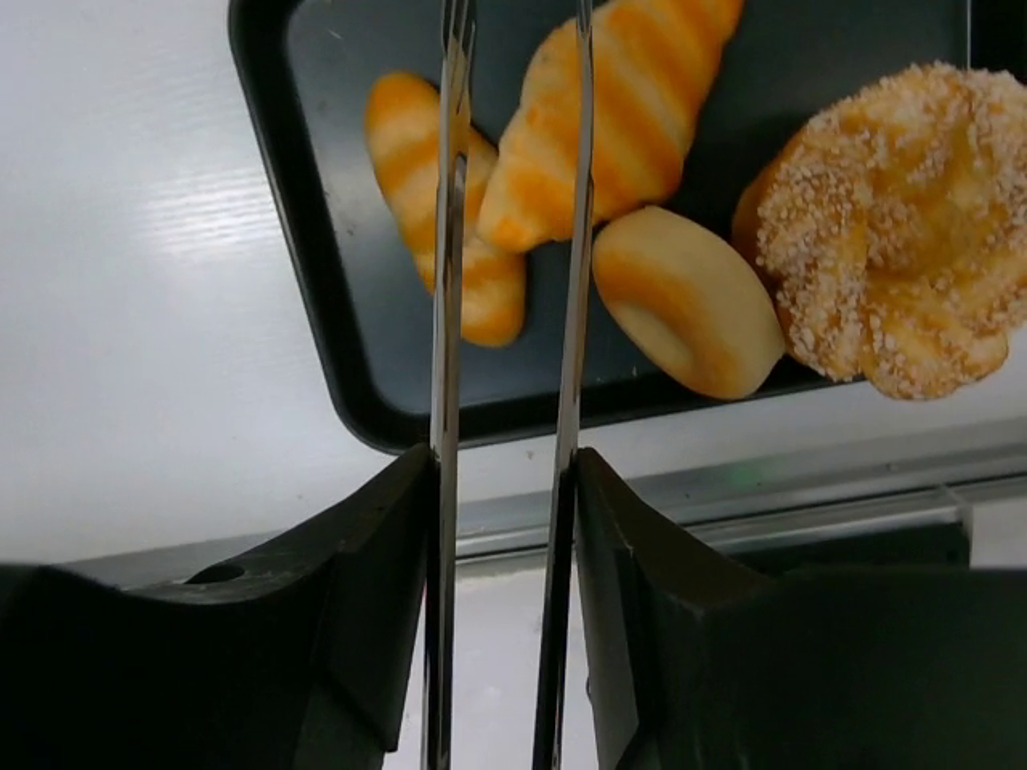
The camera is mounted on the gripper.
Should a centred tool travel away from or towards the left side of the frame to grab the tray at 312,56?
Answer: towards
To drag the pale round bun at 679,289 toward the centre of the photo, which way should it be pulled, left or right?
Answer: left
